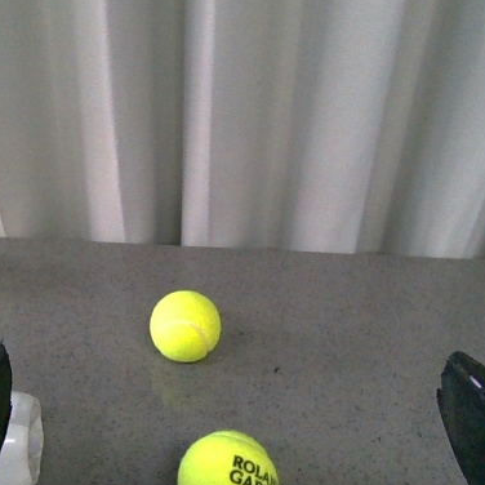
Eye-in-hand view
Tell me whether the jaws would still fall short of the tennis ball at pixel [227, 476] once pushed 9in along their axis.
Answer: no
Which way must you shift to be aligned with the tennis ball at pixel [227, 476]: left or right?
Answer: right
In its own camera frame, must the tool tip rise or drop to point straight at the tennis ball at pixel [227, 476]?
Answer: down
